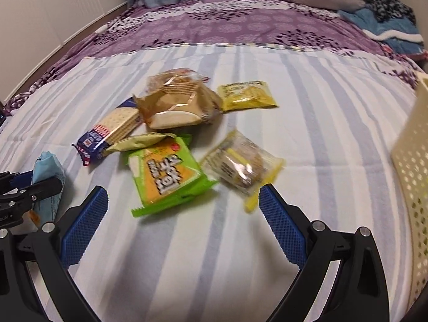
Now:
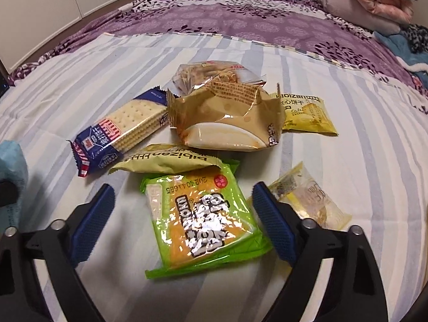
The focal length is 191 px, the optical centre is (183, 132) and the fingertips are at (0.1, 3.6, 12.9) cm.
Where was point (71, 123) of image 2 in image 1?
[71, 134]
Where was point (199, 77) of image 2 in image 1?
[160, 83]
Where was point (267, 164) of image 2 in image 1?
[215, 135]
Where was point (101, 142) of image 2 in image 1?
[96, 140]
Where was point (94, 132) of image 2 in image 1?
[91, 135]
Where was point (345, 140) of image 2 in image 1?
[286, 109]
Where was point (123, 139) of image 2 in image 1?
[112, 135]
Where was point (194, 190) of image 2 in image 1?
[159, 155]
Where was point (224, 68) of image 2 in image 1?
[178, 74]
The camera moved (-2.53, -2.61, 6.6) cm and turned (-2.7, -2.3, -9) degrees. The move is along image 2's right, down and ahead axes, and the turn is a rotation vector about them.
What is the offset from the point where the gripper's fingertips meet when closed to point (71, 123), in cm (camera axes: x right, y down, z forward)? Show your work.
Match in image 1: (71, 134)
Lens distortion: noticeable, but triangulation still works here
Corrected for the turn = (71, 134) rotated by (2.7, 2.3, 9) degrees = (82, 108)
Disparity in y = 108 - 123 = -15 px
Pixels from centre = 108 - 132 = -24 px
Depth = (focal length * move down - pixels from centre * move ahead) / disparity = (191 * (-2.61) - (-24) * 6.6) / (-15) = (-498.51 - (-158.4)) / (-15) = -340.11 / (-15) = 22.7 cm
Right of the camera ≈ -15.3 cm
Down from the camera ≈ -1.2 cm
From the fingertips = (right, down, depth) - fingertips = (-15.3, -1.2, 22.7) - (0.1, 3.6, 12.9) = (-15.4, -4.8, 9.8) cm
Between the fingers? no
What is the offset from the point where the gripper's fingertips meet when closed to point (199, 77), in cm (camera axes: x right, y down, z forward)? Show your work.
Match in image 1: (160, 83)
Lens distortion: small
Corrected for the turn = (160, 83) rotated by (2.7, 2.3, 9) degrees = (176, 71)
Disparity in x = 176 - 199 = -23 px
Pixels from centre = 176 - 183 = -7 px
Depth = (focal length * move right - pixels from centre * move ahead) / disparity = (191 * (-2.53) - (-7) * 6.6) / (-23) = (-483.23 - (-46.2)) / (-23) = -437.03 / (-23) = 19.0 cm
Right of the camera ≈ 1.7 cm
Down from the camera ≈ -5.6 cm
From the fingertips = (right, down, depth) - fingertips = (1.7, -5.6, 19.0) - (0.1, 3.6, 12.9) = (1.6, -9.2, 6.1) cm
Between the fingers? no
